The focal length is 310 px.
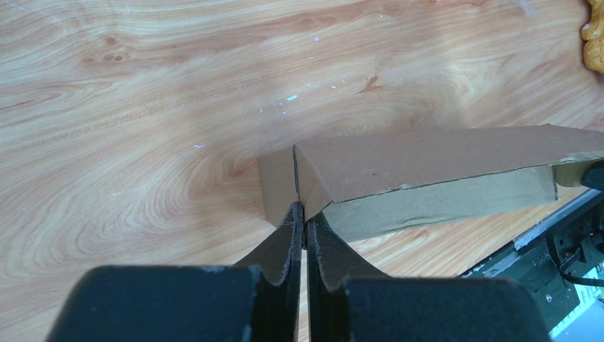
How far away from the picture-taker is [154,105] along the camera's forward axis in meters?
0.205

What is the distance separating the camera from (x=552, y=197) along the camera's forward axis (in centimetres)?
21.1

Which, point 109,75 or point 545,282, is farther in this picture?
point 545,282

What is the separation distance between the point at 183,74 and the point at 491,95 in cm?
29.9

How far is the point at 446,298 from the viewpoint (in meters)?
0.031

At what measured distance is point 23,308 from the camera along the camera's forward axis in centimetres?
18.0

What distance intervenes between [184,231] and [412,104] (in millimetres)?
222

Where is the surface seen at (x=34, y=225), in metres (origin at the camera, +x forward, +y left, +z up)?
(0.182, 0.163, -0.031)

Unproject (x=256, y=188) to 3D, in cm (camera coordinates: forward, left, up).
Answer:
(23.0, 3.8, -1.1)

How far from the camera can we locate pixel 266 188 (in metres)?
0.219

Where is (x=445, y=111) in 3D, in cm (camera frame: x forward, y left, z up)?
(29.7, -13.4, 6.1)

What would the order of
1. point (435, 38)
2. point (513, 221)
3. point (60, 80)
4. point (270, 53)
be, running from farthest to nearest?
point (513, 221), point (435, 38), point (270, 53), point (60, 80)

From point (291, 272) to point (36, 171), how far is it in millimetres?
194

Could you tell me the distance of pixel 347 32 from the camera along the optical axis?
0.258 m

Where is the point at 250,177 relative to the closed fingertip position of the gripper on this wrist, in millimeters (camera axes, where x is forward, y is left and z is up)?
(79, 41, 15)

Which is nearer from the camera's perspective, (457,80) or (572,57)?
(457,80)

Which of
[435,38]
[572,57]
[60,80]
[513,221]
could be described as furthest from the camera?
[572,57]

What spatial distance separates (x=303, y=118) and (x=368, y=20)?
0.108m

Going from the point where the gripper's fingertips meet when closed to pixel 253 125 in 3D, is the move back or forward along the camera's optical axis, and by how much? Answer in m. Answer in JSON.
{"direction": "forward", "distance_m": 0.080}

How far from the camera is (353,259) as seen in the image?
83 millimetres

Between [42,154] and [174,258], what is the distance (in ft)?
0.332

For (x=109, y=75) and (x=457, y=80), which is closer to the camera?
(x=109, y=75)

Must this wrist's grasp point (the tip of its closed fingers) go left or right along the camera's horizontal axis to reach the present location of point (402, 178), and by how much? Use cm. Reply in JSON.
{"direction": "right", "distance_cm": 4.0}

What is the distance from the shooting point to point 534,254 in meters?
0.341

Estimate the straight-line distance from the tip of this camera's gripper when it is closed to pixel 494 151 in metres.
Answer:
0.104

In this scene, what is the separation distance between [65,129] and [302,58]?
16.8cm

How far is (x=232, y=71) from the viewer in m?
0.224
